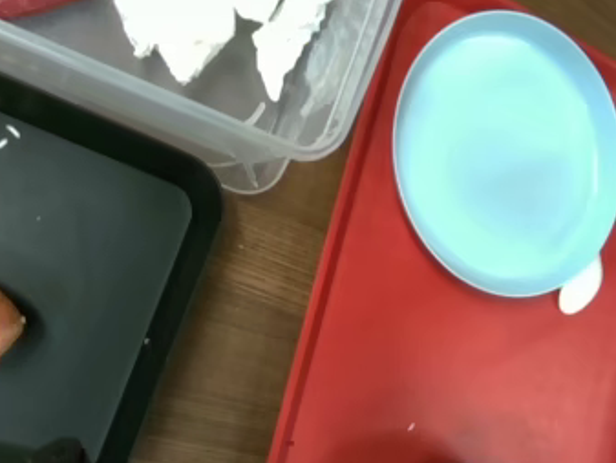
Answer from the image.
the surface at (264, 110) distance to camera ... 13.1 inches
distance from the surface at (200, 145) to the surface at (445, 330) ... 7.6 inches
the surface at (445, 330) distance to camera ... 14.7 inches
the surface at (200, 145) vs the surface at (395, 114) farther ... the surface at (395, 114)
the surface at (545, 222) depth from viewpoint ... 15.5 inches
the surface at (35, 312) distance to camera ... 11.9 inches
